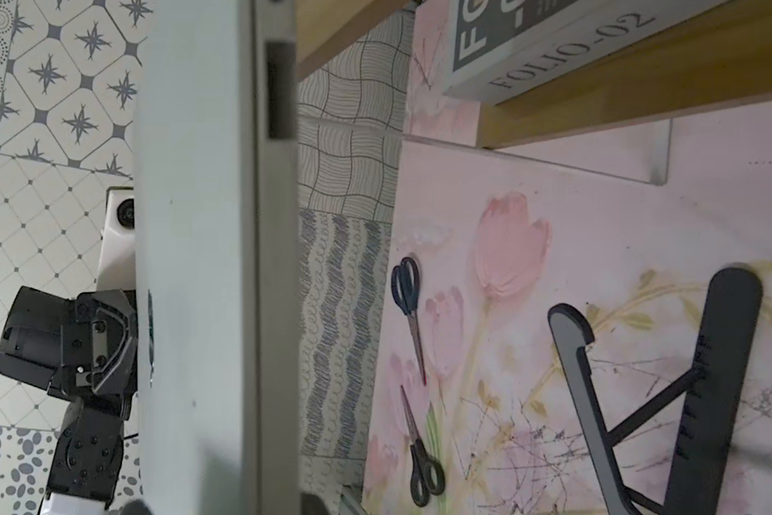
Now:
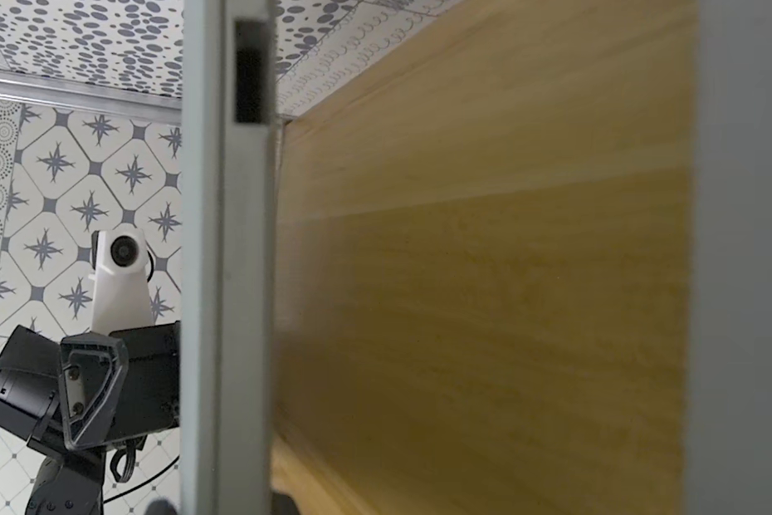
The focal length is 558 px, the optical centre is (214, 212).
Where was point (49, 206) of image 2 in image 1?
[53, 33]
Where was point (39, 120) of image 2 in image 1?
out of view
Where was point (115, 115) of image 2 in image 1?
out of view
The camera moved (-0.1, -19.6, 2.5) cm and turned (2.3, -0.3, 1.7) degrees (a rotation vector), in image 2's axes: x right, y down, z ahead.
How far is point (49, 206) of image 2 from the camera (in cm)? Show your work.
Match in image 1: (53, 33)
Lens distortion: small, but non-square pixels can throw off triangulation
Depth by eye ≈ 79.7 cm
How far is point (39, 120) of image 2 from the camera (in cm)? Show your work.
Match in image 1: out of view, so can't triangulate
Depth by eye ≈ 80.4 cm
